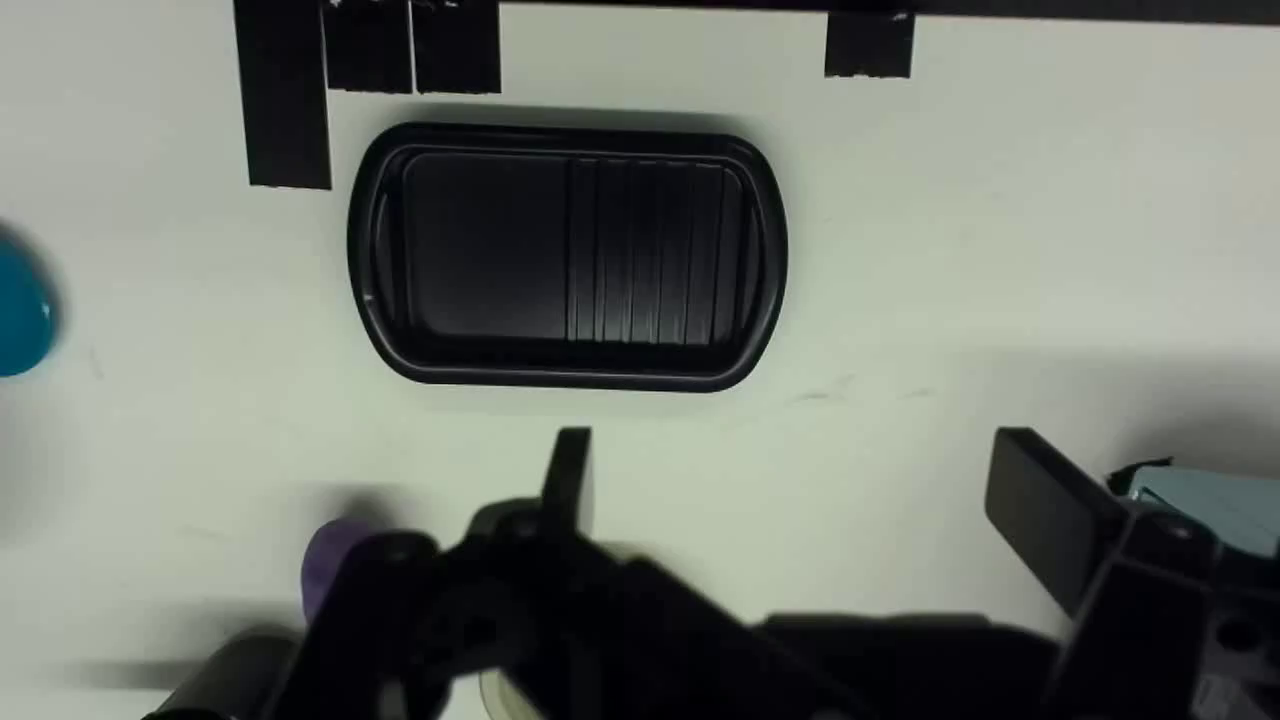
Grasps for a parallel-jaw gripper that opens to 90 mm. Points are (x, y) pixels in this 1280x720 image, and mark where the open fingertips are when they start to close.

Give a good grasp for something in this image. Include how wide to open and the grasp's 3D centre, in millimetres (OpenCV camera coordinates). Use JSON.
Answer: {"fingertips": [[569, 334], [570, 393]], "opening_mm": 39, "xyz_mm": [-48, 1, 472]}

